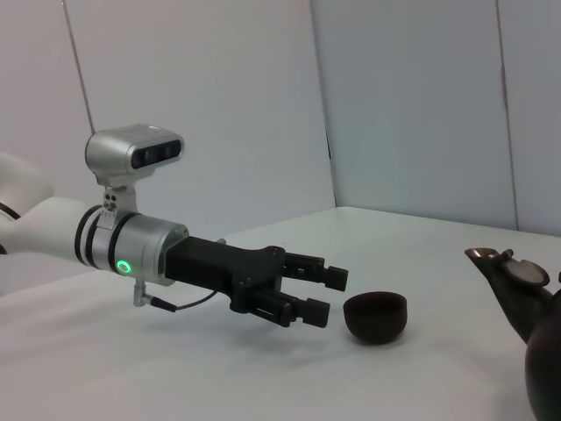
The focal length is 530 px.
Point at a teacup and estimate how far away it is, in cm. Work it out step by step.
Pixel: (376, 317)
Edge pixels: (344, 317), (407, 317)
Size in pixels = 407 - 344 = 63 px
Actual size ≈ 4.9 cm
Depth = focal length * actual size / size in pixels = 530 * 4.9 / 63 = 41.2 cm
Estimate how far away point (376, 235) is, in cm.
76.0
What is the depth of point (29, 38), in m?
0.70
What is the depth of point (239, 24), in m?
0.86
